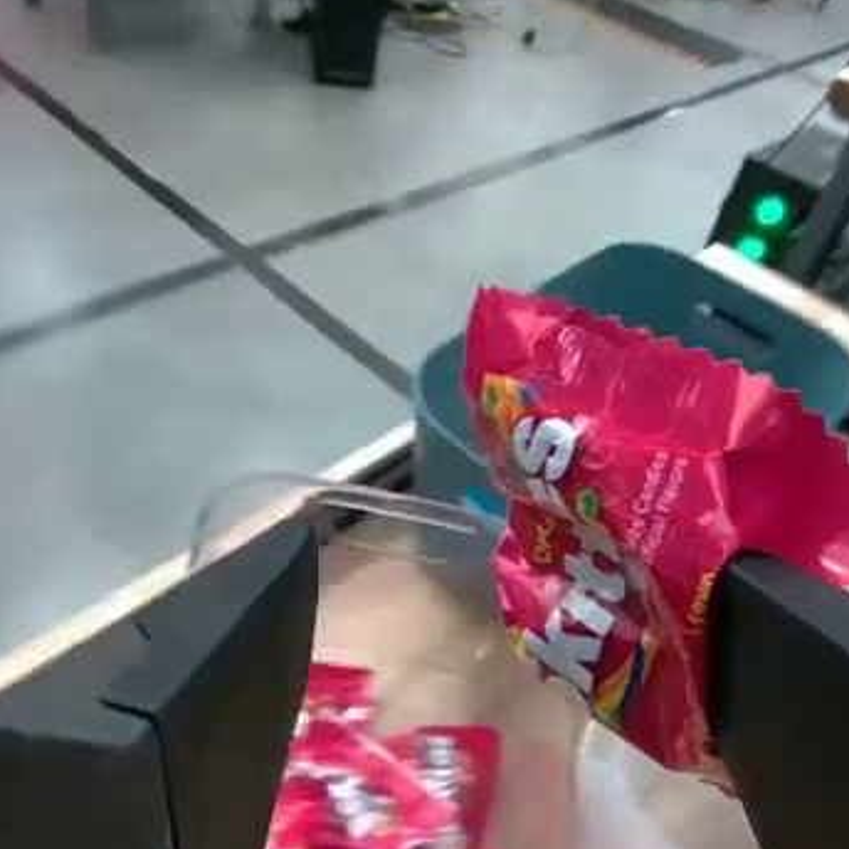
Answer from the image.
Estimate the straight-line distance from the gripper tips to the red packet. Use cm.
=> 2.3 centimeters
